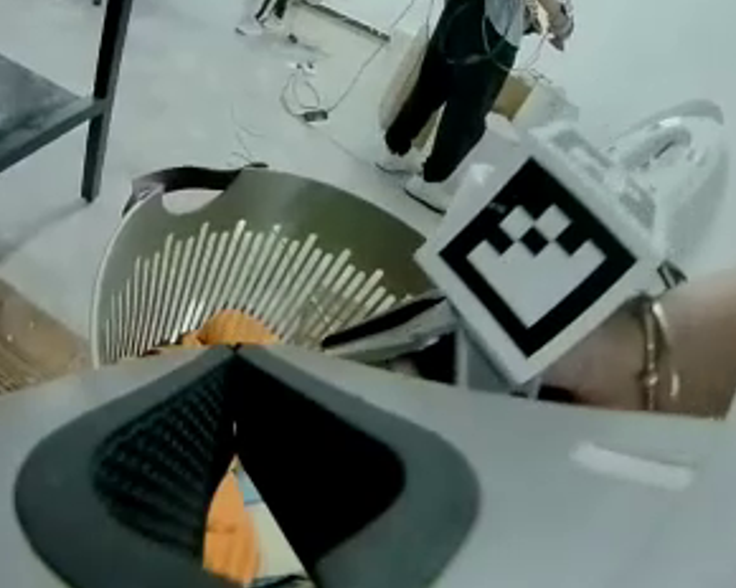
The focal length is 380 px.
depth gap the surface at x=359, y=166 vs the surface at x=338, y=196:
4.7 feet
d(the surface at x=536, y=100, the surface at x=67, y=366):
7.4 feet
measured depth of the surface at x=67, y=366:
1.3 feet
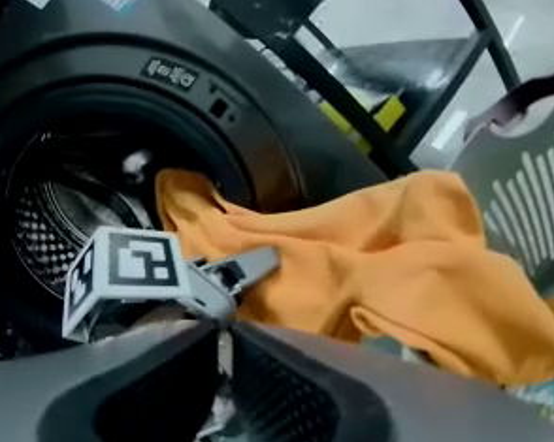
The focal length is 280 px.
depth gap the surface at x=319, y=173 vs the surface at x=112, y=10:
0.6 feet
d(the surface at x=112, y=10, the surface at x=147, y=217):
2.0 feet
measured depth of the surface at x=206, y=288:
0.7 feet
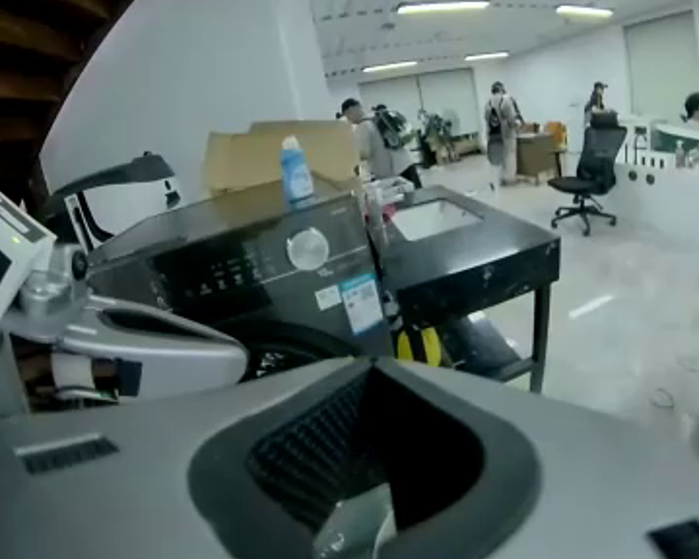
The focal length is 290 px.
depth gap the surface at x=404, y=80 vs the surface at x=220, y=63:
9.9 feet
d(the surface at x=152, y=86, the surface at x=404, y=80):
14.3 feet
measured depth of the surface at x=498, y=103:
10.8 feet
